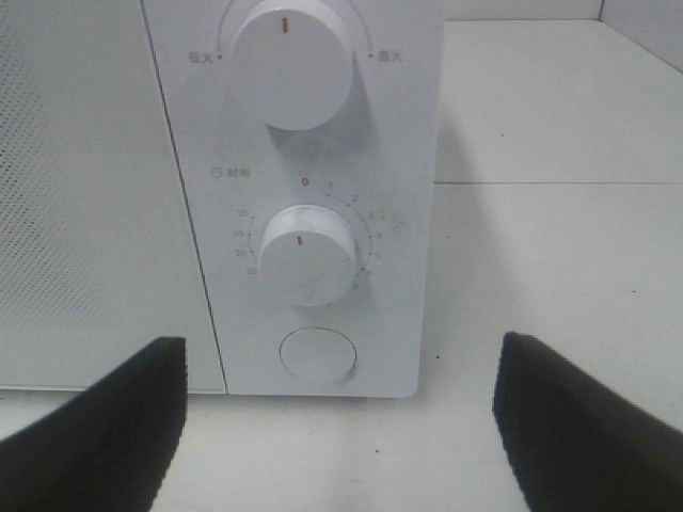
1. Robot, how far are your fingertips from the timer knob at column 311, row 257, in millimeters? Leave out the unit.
78
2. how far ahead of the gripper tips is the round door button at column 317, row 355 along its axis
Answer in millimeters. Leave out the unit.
109
